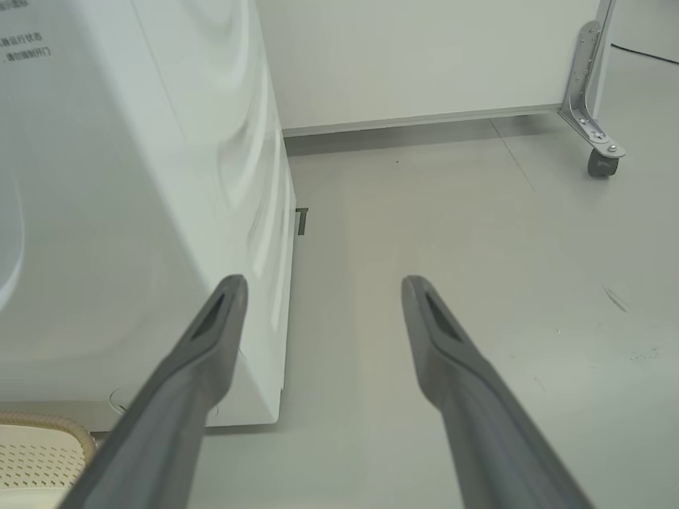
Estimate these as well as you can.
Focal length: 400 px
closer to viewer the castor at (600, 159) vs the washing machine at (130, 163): the washing machine
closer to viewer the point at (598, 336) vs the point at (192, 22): the point at (192, 22)
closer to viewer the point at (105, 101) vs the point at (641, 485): the point at (105, 101)
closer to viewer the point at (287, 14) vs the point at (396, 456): the point at (396, 456)
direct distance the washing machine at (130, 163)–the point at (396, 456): 37 cm
